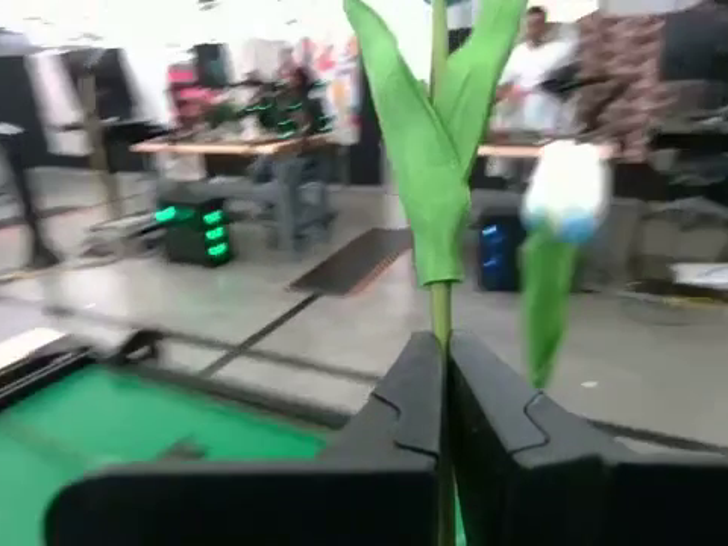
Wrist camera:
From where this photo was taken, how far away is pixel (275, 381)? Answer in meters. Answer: 2.13 meters
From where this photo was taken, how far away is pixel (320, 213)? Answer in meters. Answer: 3.71 meters
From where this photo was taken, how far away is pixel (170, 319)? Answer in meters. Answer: 2.70 meters
